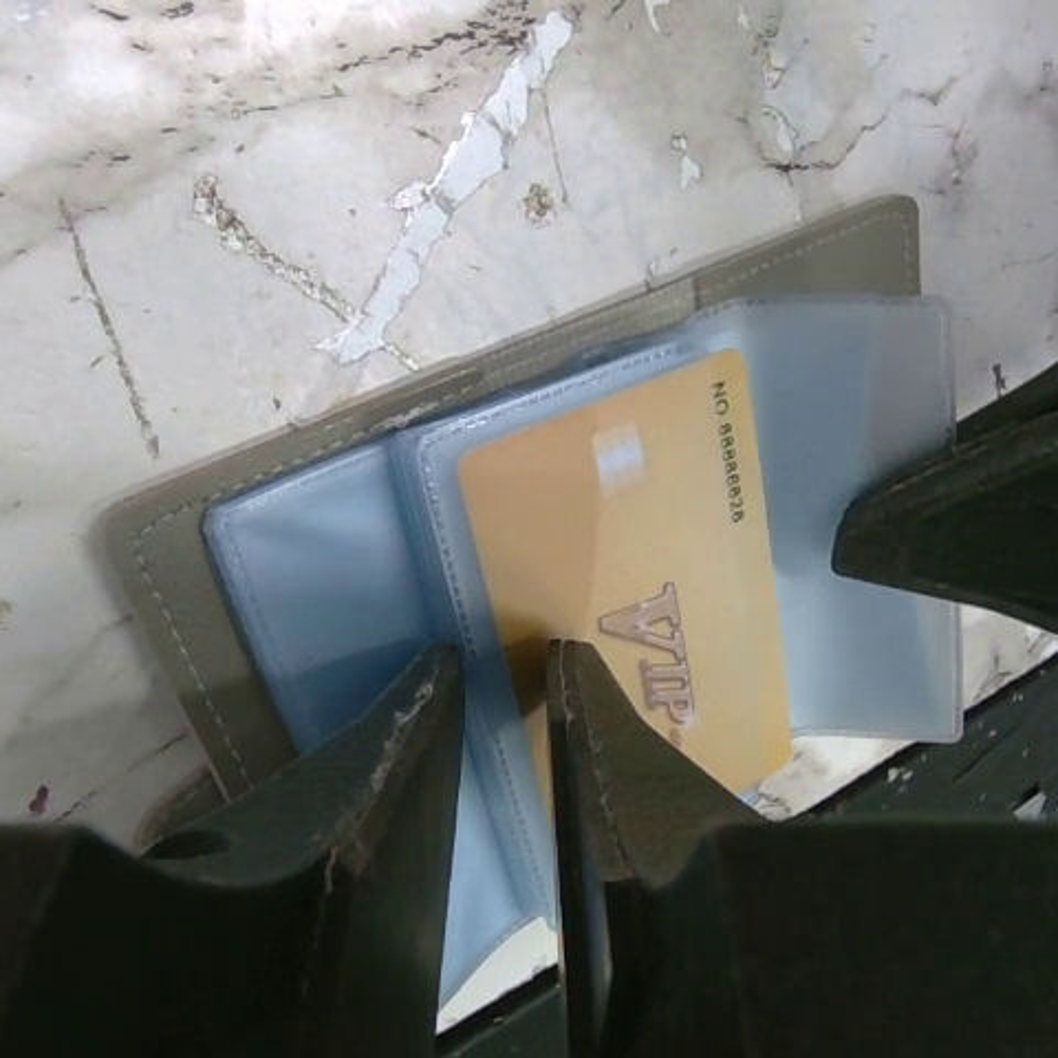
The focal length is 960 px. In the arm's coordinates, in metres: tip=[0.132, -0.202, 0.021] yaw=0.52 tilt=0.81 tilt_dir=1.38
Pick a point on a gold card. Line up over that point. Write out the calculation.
Gold card: pixel (613, 497)
Going straight down, the gripper lands at: (509, 661)
Offset right in the picture ≈ 0.016 m
Offset up in the picture ≈ 0.024 m
Picture right, in the arm's axes = (cos(yaw), sin(yaw)) = (cos(0.52), sin(0.52)) = (0.868, 0.497)
Picture up, in the arm's axes = (-sin(yaw), cos(yaw)) = (-0.497, 0.868)
Move = offset right × picture right + offset up × picture up = 0.016 × (0.868, 0.497) + 0.024 × (-0.497, 0.868) = (0.002, 0.029) m
Target = tip + move = (0.132, -0.202) + (0.002, 0.029) = (0.134, -0.173) m
Distance to move = √(0.002² + 0.029²) = 0.029 m
Lined up before moving (within 0.02 m)? 0.029 ≥ 0.02, so no
